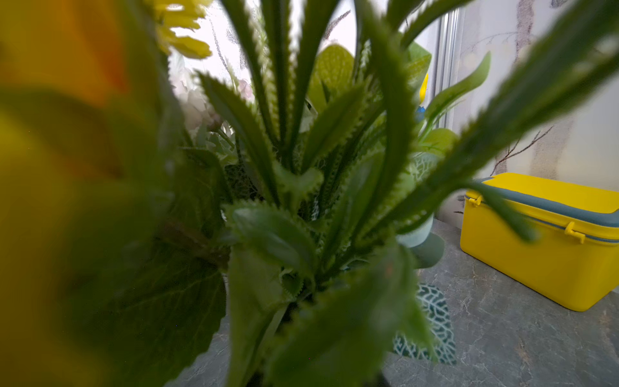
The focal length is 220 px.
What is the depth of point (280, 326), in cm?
7.5
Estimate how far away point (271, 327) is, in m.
0.067
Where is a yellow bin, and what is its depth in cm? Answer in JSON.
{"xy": [568, 266], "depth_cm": 33.9}
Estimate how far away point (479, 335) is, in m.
0.319
